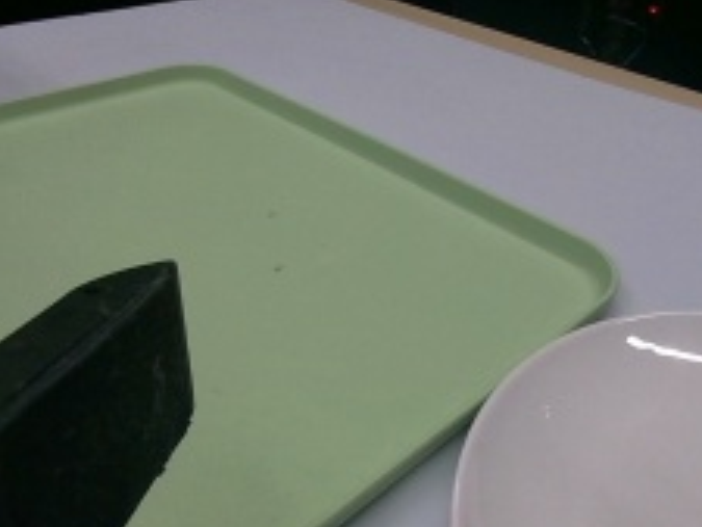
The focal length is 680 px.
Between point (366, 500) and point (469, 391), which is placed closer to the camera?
point (366, 500)

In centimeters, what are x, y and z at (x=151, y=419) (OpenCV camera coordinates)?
(-2.3, 1.8, 8.4)

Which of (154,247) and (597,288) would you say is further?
(154,247)

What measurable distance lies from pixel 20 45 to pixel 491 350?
1.669ft

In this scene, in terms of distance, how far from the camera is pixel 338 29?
0.630 m

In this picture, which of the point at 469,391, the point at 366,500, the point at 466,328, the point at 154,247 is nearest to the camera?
the point at 366,500

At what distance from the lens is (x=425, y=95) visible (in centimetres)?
49.3

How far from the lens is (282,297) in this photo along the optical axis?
0.297 m

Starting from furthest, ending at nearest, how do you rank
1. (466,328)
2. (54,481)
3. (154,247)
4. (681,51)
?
(681,51)
(154,247)
(466,328)
(54,481)

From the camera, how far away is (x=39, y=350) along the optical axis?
0.071 m

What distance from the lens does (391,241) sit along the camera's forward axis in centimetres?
32.9

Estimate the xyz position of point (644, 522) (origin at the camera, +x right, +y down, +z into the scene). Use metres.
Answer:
(0.088, 0.078, 0.194)

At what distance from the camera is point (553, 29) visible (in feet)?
6.154

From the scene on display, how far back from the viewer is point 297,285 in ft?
0.994

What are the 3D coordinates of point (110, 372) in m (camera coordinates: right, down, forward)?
(-0.025, 0.011, 0.076)

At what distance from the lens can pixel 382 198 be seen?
364 millimetres

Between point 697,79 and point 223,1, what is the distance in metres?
1.500

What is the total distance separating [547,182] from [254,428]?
0.751 ft

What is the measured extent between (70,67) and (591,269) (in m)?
0.438

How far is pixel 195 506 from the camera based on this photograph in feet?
0.698

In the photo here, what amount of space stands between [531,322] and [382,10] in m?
0.539

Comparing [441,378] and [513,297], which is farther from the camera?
[513,297]
